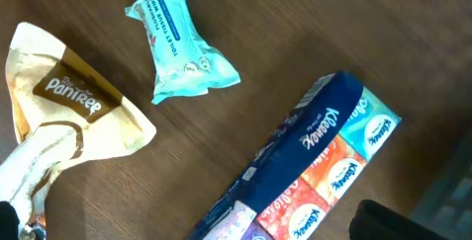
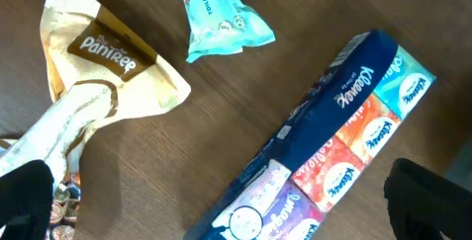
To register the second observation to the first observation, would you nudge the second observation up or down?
Down.
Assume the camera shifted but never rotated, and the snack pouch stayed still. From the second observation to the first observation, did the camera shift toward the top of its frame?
Yes.
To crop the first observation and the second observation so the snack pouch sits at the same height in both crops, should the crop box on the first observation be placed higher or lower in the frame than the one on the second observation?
Lower.
